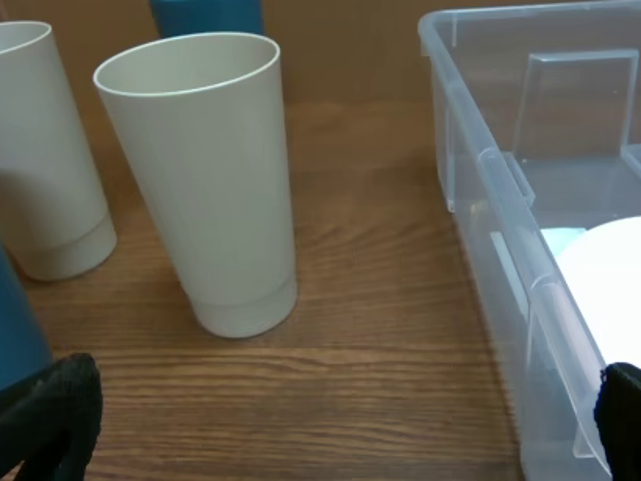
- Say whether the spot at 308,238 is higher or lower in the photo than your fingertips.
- Higher.
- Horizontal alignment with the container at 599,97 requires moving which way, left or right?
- Right.
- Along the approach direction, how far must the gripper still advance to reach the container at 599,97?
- 356 millimeters.
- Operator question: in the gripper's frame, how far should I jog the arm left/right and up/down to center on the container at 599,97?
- 209 millimeters to the right; 38 millimeters down.
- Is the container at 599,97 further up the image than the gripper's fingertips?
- Yes.
